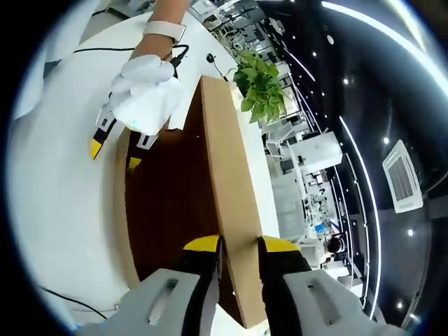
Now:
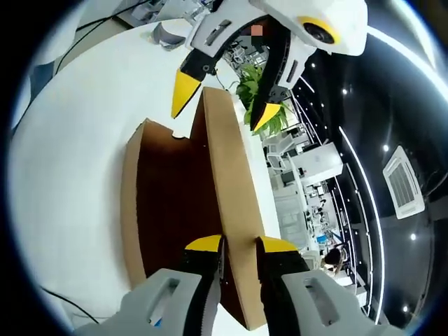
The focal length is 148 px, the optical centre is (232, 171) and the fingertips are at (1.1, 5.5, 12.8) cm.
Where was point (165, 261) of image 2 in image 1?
[158, 253]
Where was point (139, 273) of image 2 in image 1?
[130, 266]
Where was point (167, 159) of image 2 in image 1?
[159, 151]
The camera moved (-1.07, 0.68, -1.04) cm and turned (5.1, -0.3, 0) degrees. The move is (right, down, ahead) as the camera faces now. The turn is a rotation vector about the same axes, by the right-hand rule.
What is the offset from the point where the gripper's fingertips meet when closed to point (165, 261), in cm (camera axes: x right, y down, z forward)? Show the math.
In image 1: (158, 253)
Lens distortion: too large to triangulate
Depth ≈ 23.1 cm
Right of the camera ≈ -13.3 cm
Down from the camera ≈ 17.7 cm
Offset = (right, down, depth) - fingertips = (-13.3, 17.7, 23.1) - (1.1, 5.5, 12.8) = (-14.4, 12.2, 10.3) cm
Between the fingers? no
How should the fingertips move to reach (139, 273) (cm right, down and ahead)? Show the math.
In image 1: (130, 266)
Lens distortion: too large to triangulate
Depth ≈ 13.8 cm
Right of the camera ≈ -13.0 cm
Down from the camera ≈ 14.1 cm
Offset = (right, down, depth) - fingertips = (-13.0, 14.1, 13.8) - (1.1, 5.5, 12.8) = (-14.1, 8.6, 1.0) cm
Between the fingers? no
